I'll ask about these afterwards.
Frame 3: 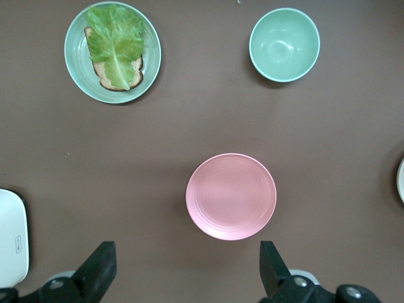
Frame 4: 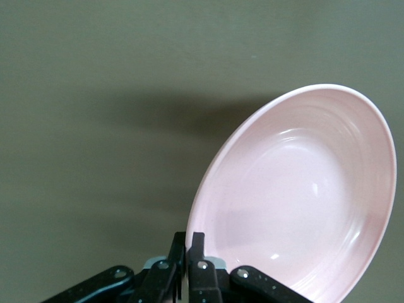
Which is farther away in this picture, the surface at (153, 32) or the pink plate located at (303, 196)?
The surface at (153, 32) is further away.

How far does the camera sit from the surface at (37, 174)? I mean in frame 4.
About 10.2 inches.

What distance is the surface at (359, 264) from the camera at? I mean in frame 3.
It's 22.7 inches away.

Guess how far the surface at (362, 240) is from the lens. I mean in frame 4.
Approximately 7.9 inches.

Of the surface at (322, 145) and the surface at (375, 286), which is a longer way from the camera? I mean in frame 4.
The farther one is the surface at (375, 286).

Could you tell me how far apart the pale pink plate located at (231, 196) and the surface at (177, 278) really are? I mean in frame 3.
Somewhere around 9.6 inches.

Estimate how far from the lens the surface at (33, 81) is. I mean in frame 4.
The camera is 9.0 inches from the surface at (33, 81).

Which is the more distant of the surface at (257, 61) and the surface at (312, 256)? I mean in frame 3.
The surface at (312, 256) is deeper.

